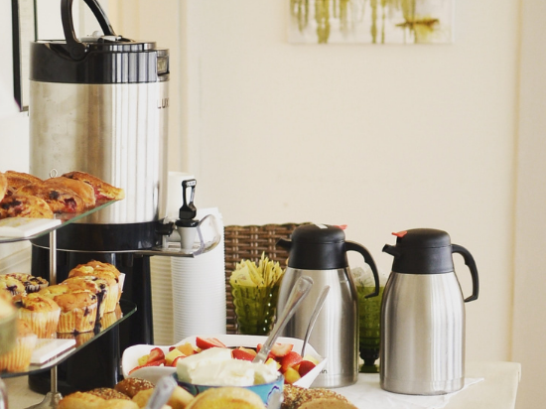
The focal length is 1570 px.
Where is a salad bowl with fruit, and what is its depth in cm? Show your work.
Location: (224, 362)
Edge pixels: (121, 360), (324, 364)
Size in the image = sqrt((324 - 121)^2 + (364 - 360)^2) = 203 px
Real size: about 30.2 cm
Depth = focal length * real size / size in the image = 1570 * 30.2 / 203 = 233.6 cm
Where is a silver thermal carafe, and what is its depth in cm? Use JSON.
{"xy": [109, 146], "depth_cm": 255.5}
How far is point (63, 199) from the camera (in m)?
2.365
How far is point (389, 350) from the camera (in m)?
2.534
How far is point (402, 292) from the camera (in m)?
2.489
